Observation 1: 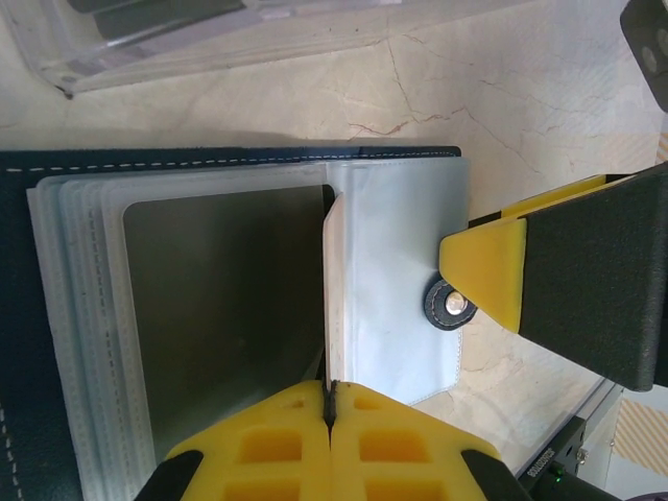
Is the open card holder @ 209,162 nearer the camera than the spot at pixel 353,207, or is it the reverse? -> open card holder @ 209,162
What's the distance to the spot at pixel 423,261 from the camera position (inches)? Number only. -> 5.9
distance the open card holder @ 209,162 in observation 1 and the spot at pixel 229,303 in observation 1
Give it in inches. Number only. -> 1.4
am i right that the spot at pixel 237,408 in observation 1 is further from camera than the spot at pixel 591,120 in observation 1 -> Nope.
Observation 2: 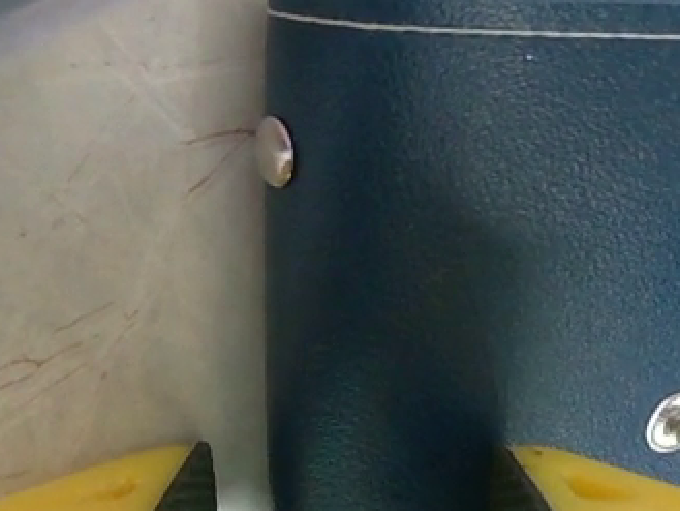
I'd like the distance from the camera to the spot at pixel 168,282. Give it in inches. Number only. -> 3.4
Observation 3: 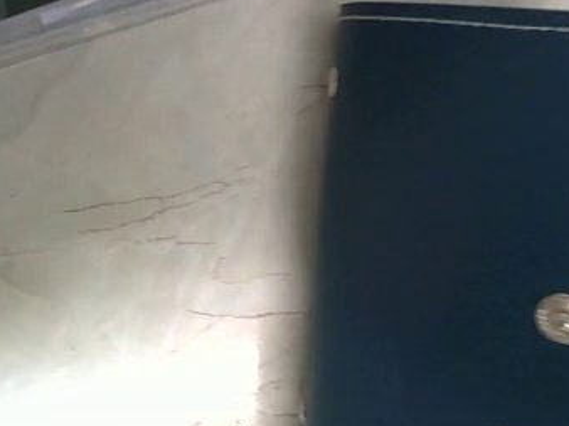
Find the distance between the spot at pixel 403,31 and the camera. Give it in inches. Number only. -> 4.9
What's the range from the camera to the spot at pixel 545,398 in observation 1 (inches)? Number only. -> 12.6
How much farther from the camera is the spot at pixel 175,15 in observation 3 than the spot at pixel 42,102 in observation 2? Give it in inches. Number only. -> 2.1
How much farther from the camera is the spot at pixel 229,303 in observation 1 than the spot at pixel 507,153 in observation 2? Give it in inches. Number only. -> 1.1
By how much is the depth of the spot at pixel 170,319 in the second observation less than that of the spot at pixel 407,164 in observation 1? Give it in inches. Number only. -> 1.9
